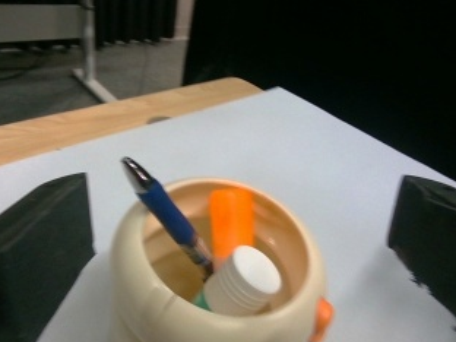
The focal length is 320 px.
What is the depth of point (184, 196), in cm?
17.5
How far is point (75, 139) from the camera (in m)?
0.37
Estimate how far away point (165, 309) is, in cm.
11.5
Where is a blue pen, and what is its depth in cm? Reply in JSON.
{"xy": [151, 193], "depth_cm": 13.8}
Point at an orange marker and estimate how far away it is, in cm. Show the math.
Location: (230, 202)
Opposite edges: (212, 229), (251, 226)
Size in the image = sqrt((251 - 212)^2 + (229 - 226)^2) = 39 px
Physical size ≈ 2.0 cm
Distance from the camera = focal length * physical size / size in the image = 320 * 2.0 / 39 = 16.4 cm
